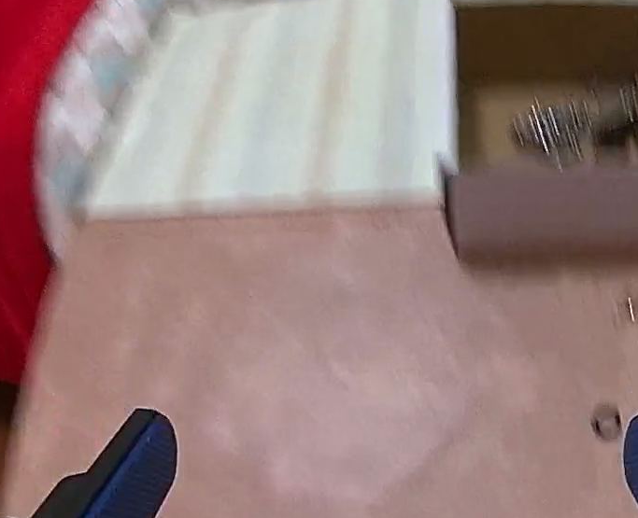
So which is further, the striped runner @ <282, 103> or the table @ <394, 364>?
The striped runner
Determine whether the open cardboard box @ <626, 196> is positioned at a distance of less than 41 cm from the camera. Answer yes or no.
Yes
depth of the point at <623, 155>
27.6 cm
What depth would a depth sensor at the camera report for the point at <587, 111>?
29.9 cm
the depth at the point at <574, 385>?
23.2 cm
